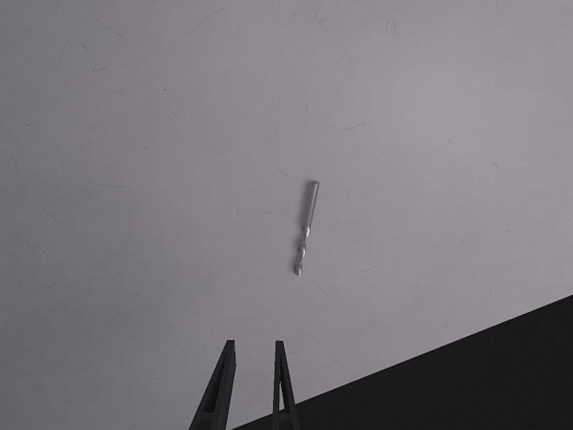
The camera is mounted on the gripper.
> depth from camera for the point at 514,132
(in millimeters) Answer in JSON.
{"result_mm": 192}
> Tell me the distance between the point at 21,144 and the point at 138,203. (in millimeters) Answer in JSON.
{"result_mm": 69}
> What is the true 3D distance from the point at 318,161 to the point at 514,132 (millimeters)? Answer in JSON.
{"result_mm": 116}
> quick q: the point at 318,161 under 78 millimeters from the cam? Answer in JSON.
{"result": false}
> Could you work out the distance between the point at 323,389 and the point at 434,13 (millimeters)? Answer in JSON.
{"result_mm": 271}
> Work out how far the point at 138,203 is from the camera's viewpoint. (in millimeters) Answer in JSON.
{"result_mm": 200}
